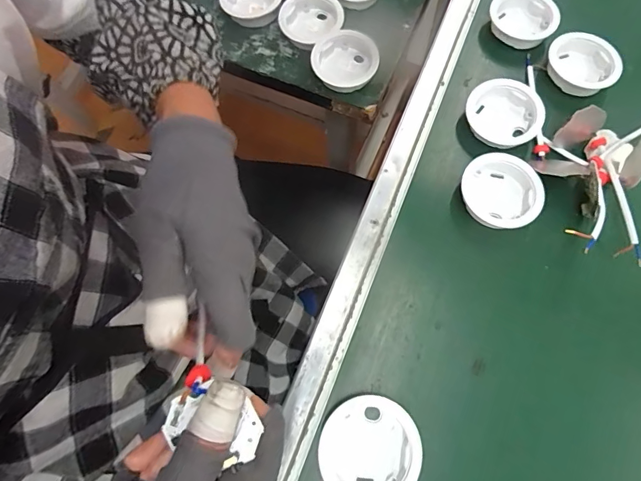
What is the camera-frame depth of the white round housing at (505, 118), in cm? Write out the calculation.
Edges: (464, 113), (545, 113)
Physical size across the line of sight: about 8.1 cm
Size in the image = 545 - 464 = 81 px
Focal length: about 420 px
Distance = focal length * physical size / size in the image = 420 * 8.1 / 81 = 42.0 cm
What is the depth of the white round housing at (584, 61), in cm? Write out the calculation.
Edges: (545, 65), (623, 65)
Physical size across the line of sight: about 8.2 cm
Size in the image = 623 - 545 = 78 px
Distance = focal length * physical size / size in the image = 420 * 8.2 / 78 = 44.2 cm
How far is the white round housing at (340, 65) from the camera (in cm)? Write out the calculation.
Edges: (309, 60), (379, 60)
Physical size across the line of sight: about 7.8 cm
Size in the image = 379 - 309 = 70 px
Distance = focal length * physical size / size in the image = 420 * 7.8 / 70 = 46.8 cm
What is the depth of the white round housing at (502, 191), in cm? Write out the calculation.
Edges: (460, 191), (544, 191)
Physical size across the line of sight: about 7.9 cm
Size in the image = 544 - 460 = 84 px
Distance = focal length * physical size / size in the image = 420 * 7.9 / 84 = 39.5 cm
